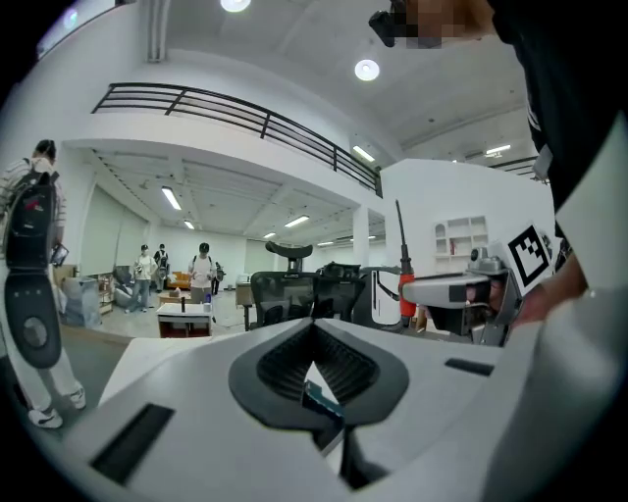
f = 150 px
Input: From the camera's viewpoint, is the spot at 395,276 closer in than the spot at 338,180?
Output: yes
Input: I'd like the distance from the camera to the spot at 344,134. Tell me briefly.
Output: Approximately 3.40 m.
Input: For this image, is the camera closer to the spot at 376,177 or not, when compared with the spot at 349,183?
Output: no
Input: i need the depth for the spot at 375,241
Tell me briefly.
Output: 5.68 m from the camera.
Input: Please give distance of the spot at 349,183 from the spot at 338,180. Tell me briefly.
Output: 0.33 m
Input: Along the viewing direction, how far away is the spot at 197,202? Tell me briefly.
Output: It's about 3.18 m away.
